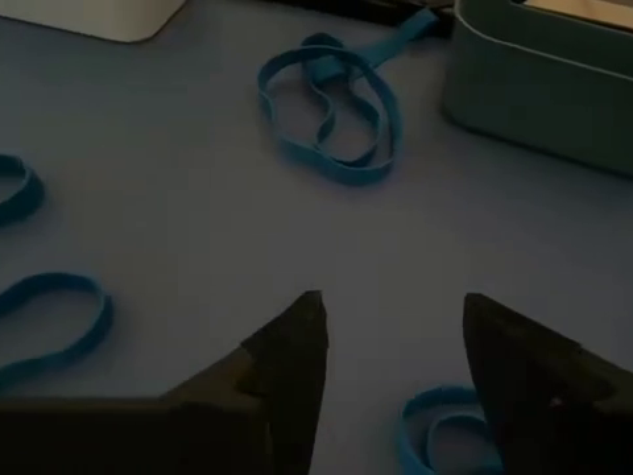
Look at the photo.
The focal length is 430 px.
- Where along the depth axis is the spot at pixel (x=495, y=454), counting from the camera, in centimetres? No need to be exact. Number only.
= 18
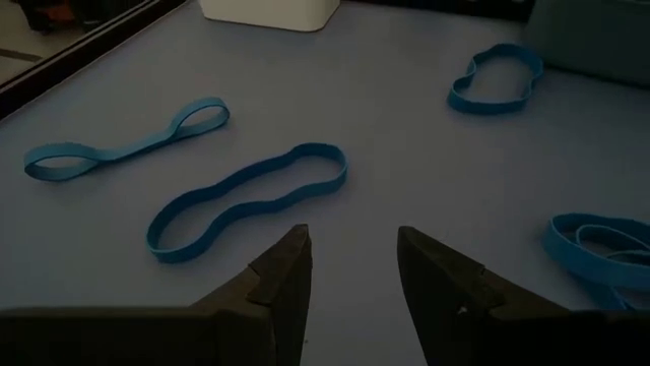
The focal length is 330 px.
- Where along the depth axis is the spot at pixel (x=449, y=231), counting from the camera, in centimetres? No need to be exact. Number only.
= 23
